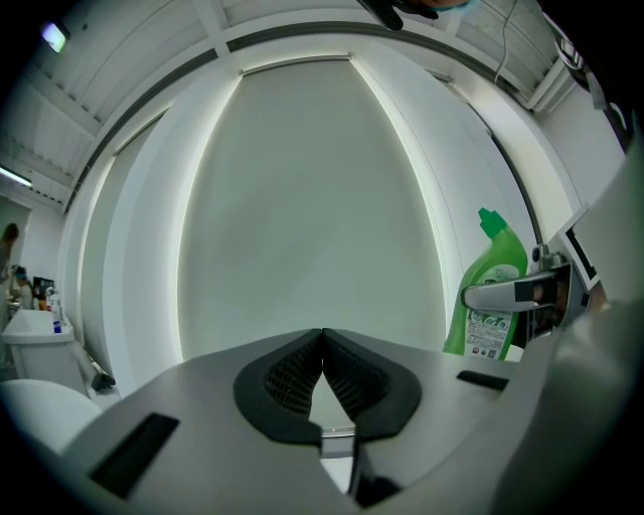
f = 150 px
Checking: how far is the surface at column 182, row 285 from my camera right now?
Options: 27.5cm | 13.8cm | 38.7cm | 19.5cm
38.7cm

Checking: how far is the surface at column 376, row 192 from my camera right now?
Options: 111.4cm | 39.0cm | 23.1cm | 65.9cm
39.0cm

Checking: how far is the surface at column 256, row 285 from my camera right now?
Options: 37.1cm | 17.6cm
37.1cm

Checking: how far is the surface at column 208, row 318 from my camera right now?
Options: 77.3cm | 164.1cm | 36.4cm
36.4cm

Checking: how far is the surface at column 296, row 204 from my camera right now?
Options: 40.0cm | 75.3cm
40.0cm

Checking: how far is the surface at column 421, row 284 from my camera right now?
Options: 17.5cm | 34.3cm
34.3cm

